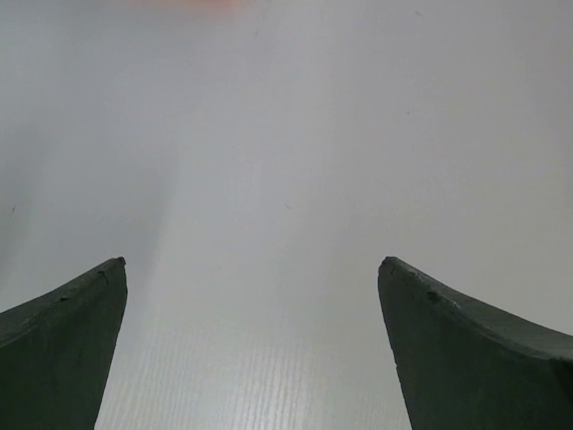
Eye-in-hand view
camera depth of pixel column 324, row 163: 34 centimetres
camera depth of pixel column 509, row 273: 38 centimetres
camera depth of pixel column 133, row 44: 30 centimetres
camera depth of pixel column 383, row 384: 31 centimetres
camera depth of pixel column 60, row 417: 10 centimetres
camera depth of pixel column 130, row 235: 26 centimetres
